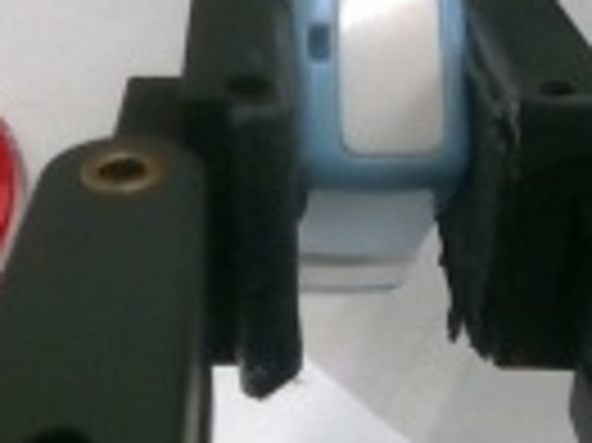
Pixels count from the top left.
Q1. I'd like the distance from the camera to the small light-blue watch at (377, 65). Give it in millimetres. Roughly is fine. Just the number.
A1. 98

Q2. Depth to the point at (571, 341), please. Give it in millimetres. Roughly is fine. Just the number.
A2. 94

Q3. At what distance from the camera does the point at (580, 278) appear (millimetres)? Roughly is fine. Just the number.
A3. 90

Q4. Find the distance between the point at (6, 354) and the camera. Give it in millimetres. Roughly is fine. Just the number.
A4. 61

